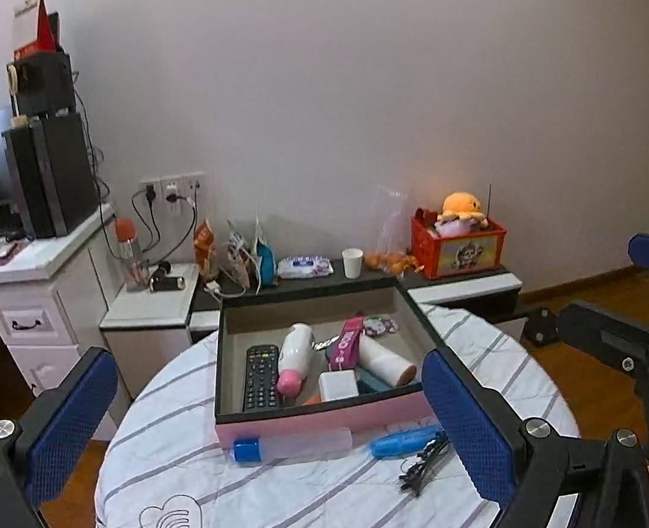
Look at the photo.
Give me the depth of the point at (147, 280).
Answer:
The point at (147, 280) appears at a camera distance of 119.5 cm.
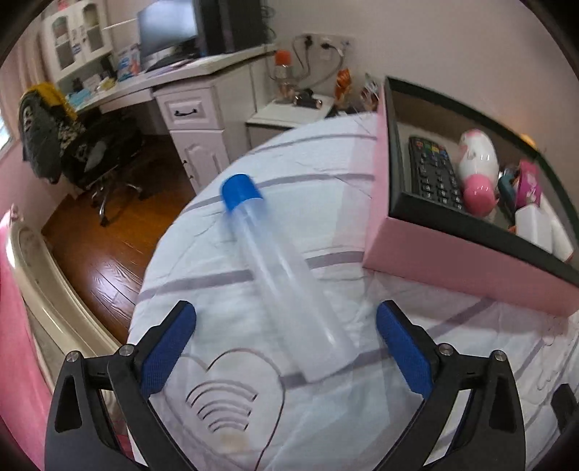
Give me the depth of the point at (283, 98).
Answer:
The point at (283, 98) appears at a camera distance of 87.3 cm.
